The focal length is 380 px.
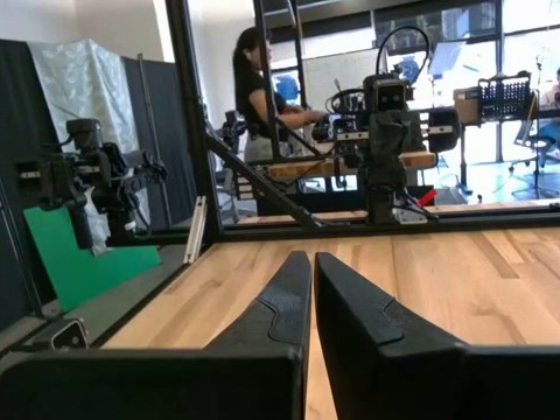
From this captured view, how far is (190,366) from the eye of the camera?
0.034 m

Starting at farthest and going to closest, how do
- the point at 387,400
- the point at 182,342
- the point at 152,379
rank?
the point at 182,342 → the point at 387,400 → the point at 152,379

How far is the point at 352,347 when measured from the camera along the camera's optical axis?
2.79 inches

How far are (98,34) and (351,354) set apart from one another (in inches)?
126.00

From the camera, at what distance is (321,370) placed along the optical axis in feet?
1.083

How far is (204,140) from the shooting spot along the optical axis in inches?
27.26

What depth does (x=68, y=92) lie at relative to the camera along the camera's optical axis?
2.196m

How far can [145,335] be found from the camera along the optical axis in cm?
42.6

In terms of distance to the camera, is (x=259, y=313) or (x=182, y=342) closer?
(x=259, y=313)

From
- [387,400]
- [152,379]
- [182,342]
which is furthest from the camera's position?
[182,342]

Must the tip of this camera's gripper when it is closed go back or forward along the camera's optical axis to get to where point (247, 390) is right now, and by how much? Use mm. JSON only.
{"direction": "back", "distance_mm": 74}

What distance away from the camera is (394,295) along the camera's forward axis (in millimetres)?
411

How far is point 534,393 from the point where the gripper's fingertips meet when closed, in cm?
7.5

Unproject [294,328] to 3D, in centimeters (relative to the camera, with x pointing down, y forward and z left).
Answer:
(2.0, 6.4, -0.2)

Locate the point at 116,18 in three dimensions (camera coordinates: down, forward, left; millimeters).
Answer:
(-1363, 2692, 1164)

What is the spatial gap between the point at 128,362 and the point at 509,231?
0.569 m

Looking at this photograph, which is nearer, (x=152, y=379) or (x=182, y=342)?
(x=152, y=379)

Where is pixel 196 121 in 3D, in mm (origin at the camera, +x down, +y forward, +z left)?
(-157, 682, 149)

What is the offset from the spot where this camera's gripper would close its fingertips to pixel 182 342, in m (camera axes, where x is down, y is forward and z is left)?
(0.123, 0.297, 0.115)

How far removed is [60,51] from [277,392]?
2.600 metres

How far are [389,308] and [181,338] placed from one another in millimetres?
382

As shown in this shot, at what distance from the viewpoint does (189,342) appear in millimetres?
403

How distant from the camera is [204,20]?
3.048m

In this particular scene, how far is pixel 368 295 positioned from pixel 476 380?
41mm

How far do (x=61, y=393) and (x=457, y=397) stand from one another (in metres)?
0.038

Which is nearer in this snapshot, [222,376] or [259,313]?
[222,376]
